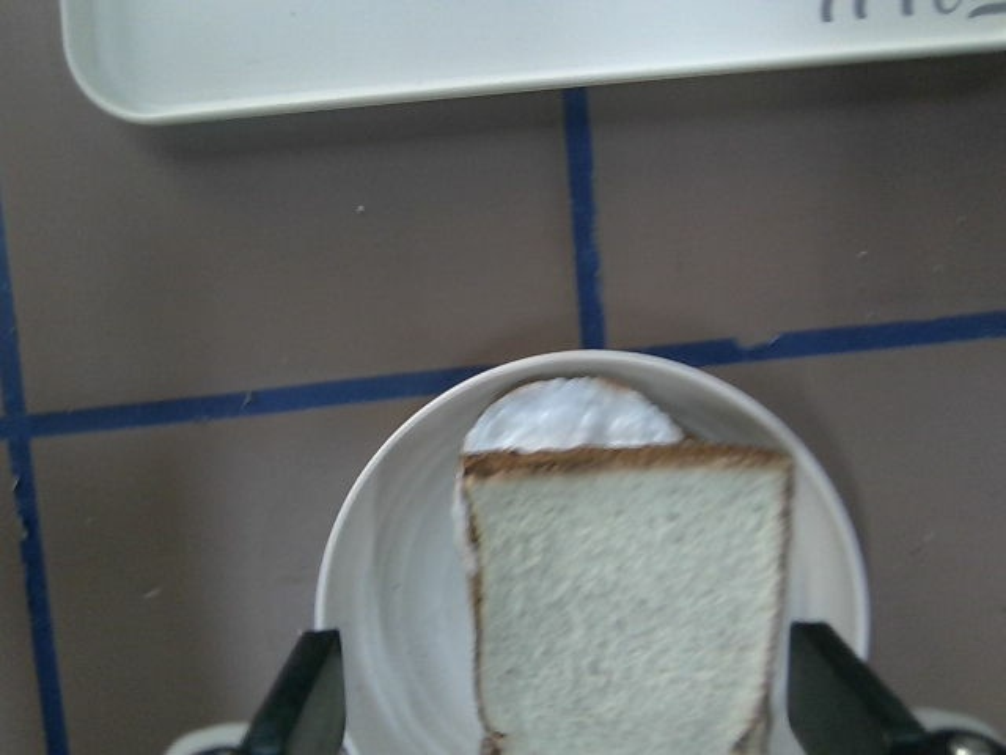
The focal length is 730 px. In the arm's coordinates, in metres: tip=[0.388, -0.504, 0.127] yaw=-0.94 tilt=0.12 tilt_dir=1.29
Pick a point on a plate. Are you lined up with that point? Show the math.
Plate: at (393, 589)
Where the gripper would land: (562, 556)
Gap right in the picture: about -0.067 m
Gap up in the picture: about -0.023 m
Picture right, in the arm's axes = (cos(yaw), sin(yaw)) = (cos(-0.94), sin(-0.94)) = (0.590, -0.808)
Picture up, in the arm's axes = (-sin(yaw), cos(yaw)) = (0.808, 0.590)
Move = gap right * picture right + gap up * picture up = -0.067 * (0.590, -0.808) + (-0.023) * (0.808, 0.590) = (-0.058, 0.041) m
Target = tip + move = (0.388, -0.504) + (-0.058, 0.041) = (0.330, -0.463) m
Length of the move = sqrt((-0.058)^2 + 0.041^2) = 0.071 m
Lined up (within 0.02 m)? 0.071 >= 0.02, so no
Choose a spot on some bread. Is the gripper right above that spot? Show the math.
Bread: at (626, 574)
Where the gripper would land: (562, 556)
Gap right in the picture: about 0.022 m
Gap up in the picture: about -0.007 m
Picture right, in the arm's axes = (cos(yaw), sin(yaw)) = (cos(-0.94), sin(-0.94)) = (0.590, -0.808)
Picture up, in the arm's axes = (-sin(yaw), cos(yaw)) = (0.808, 0.590)
Move = gap right * picture right + gap up * picture up = 0.022 * (0.590, -0.808) + (-0.007) * (0.808, 0.590) = (0.007, -0.022) m
Target = tip + move = (0.388, -0.504) + (0.007, -0.022) = (0.395, -0.526) m
Length of the move = sqrt(0.007^2 + (-0.022)^2) = 0.023 m
Lined up (within 0.02 m)? 0.023 >= 0.02, so no
